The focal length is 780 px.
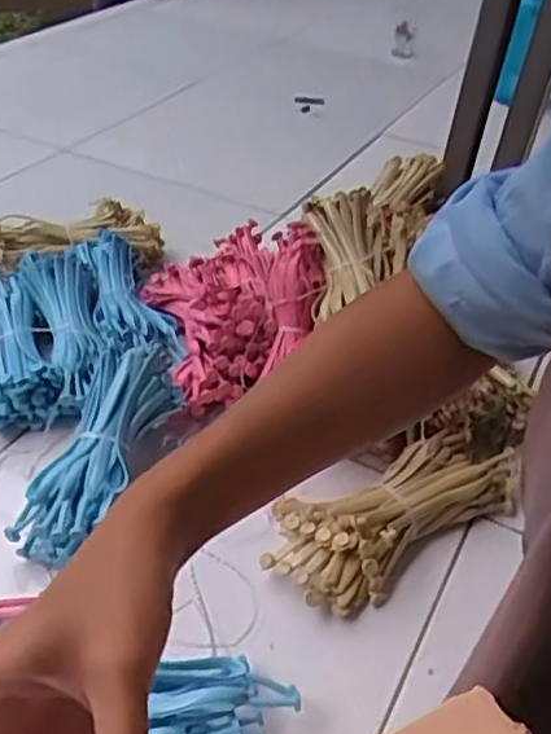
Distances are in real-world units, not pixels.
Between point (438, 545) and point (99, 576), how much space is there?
0.447 m

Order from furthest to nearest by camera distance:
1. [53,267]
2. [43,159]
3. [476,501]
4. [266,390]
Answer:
[43,159] → [53,267] → [476,501] → [266,390]

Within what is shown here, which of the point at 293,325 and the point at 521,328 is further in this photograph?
the point at 293,325

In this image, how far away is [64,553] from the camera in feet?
1.915

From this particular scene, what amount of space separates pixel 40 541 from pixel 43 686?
1.181 feet

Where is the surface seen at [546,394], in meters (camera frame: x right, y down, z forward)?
(0.114, 0.011, 0.332)

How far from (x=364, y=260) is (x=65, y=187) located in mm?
680

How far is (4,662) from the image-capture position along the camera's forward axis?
244 mm

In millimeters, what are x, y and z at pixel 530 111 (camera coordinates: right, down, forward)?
(289, -289, 890)

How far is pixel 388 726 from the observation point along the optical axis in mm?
546

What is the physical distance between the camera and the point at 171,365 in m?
0.802

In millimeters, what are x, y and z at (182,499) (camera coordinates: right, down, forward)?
(-36, 51, 298)

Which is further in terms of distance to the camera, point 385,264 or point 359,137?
point 359,137

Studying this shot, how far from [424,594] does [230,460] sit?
37.0 centimetres

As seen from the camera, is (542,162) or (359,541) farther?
(359,541)

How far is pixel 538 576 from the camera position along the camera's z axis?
0.944 ft

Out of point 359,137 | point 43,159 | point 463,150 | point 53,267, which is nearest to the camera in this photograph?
point 53,267

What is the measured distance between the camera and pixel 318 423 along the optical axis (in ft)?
1.114

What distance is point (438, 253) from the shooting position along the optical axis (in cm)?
36.0

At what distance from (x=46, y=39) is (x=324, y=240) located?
110.3 centimetres

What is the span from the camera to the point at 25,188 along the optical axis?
1.122m

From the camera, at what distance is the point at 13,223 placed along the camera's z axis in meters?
0.888

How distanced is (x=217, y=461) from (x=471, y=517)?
421 mm
